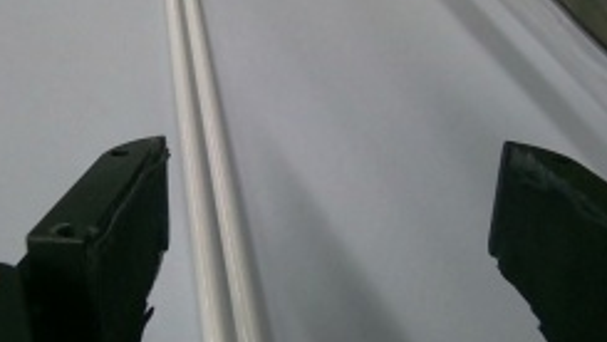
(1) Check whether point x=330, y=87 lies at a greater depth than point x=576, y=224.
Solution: yep
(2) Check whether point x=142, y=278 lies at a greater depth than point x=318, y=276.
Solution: nope
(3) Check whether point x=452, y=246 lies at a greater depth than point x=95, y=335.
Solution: yep
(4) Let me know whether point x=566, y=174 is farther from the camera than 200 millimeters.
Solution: nope
